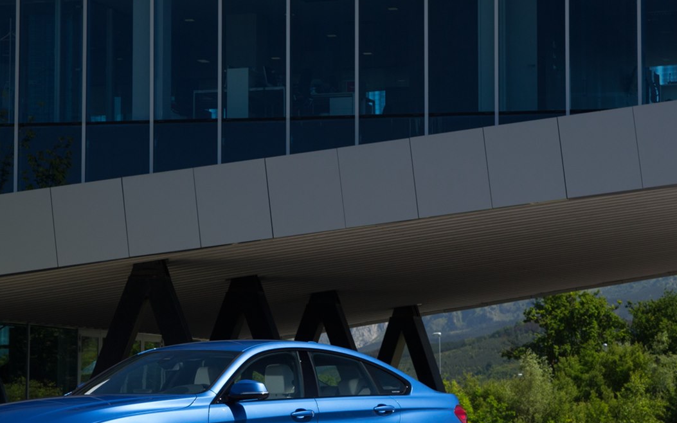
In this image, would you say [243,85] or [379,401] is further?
[243,85]

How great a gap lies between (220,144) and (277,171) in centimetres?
304

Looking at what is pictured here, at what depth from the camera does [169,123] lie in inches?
1003

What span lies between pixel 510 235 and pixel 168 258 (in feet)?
19.5

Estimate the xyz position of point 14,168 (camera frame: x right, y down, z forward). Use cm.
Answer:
(-586, -79, 2625)

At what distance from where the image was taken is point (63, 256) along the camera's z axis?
23.2 metres

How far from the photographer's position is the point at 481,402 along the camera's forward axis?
63543 millimetres

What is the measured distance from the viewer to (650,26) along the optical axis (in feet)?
79.8

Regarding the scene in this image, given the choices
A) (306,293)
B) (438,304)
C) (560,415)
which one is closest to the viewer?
(306,293)

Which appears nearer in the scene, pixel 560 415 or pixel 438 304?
pixel 438 304

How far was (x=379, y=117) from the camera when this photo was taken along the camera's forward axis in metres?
25.0

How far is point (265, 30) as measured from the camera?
25.5m

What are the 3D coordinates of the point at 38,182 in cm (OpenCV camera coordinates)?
(-539, -53, 2608)

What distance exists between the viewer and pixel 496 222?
23.2 m

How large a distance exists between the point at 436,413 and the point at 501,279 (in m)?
21.5

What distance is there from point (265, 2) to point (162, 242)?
17.2 ft

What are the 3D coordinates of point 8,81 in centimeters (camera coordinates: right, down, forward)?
(-604, -237, 2647)

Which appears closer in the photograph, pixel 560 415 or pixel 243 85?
pixel 243 85

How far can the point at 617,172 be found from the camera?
69.9 feet

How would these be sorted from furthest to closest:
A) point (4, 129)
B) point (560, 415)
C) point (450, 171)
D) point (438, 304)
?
point (560, 415)
point (438, 304)
point (4, 129)
point (450, 171)

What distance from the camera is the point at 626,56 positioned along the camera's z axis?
24404mm

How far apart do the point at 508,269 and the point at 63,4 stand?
11003mm

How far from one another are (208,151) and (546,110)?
5.93 metres
